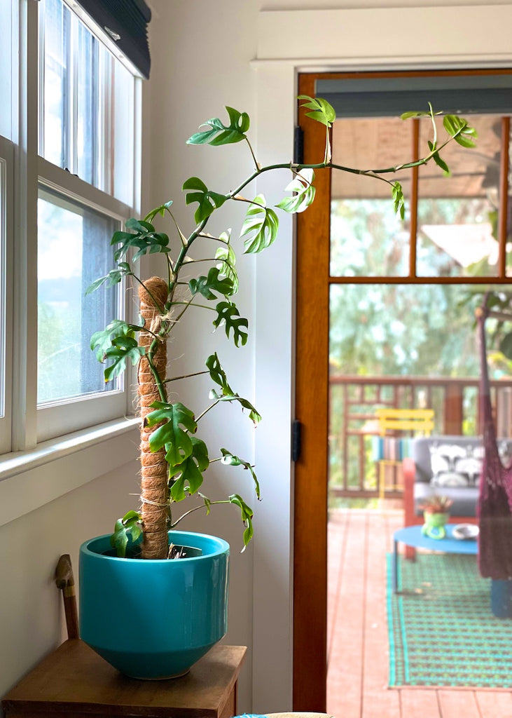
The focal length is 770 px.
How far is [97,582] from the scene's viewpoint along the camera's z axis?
4.44ft

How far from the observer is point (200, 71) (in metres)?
2.25

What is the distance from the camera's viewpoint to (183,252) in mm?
1441

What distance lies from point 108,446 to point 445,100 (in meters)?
1.36

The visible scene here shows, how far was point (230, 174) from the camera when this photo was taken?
7.36 ft

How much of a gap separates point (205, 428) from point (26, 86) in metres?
1.14

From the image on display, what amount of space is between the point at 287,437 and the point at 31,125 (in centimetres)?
114

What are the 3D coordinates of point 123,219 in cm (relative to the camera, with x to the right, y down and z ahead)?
(-36, -37, 208)

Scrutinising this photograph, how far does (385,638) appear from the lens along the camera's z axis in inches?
92.1

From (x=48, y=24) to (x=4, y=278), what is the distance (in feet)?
1.96

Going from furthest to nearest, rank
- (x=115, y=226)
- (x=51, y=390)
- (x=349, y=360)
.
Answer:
(x=349, y=360) → (x=115, y=226) → (x=51, y=390)

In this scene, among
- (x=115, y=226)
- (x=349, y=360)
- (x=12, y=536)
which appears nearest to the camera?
(x=12, y=536)

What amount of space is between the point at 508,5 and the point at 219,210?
3.19ft

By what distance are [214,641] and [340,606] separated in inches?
41.4

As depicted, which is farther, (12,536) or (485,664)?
(485,664)

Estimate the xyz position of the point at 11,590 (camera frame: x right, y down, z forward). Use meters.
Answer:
(-0.43, 0.41, 1.36)

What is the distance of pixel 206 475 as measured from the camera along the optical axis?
7.48ft

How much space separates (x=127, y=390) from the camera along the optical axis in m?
2.11

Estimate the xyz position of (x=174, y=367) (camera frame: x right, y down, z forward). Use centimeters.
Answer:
(-24, 2, 231)

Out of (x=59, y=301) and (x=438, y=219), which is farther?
(x=438, y=219)

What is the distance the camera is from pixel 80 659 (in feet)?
4.86

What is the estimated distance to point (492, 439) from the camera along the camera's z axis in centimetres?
226
